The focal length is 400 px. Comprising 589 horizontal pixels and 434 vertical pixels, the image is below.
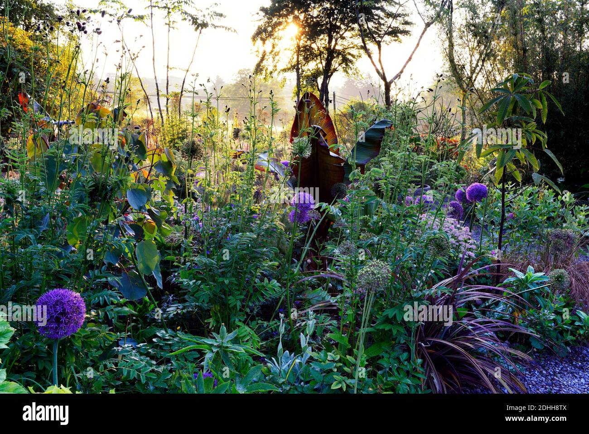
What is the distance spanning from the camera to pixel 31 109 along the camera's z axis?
211cm

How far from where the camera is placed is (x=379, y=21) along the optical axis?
18.8 metres

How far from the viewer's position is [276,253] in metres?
2.99

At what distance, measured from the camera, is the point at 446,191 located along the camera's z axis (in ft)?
7.42

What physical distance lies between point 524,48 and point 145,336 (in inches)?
327

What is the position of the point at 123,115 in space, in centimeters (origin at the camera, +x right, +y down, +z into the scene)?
(-106, -63, 245)

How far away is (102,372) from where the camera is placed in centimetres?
184

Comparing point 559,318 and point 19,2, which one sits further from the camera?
point 19,2

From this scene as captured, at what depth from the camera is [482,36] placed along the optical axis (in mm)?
9594

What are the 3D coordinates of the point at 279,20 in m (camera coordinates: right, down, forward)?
(-0.73, -9.48, 19.12)

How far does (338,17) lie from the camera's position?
19047mm

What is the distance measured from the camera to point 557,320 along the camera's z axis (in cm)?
281

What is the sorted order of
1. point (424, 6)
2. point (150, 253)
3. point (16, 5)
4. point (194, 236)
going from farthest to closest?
point (424, 6) → point (16, 5) → point (194, 236) → point (150, 253)

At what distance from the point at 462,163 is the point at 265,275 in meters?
6.43

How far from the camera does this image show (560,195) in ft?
16.1

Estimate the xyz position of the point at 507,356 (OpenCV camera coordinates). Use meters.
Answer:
(1.31, 0.85, 2.44)

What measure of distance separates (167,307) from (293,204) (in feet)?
3.80

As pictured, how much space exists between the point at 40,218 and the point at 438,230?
214cm

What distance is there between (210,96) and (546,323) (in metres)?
2.71

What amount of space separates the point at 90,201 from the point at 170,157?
70 cm
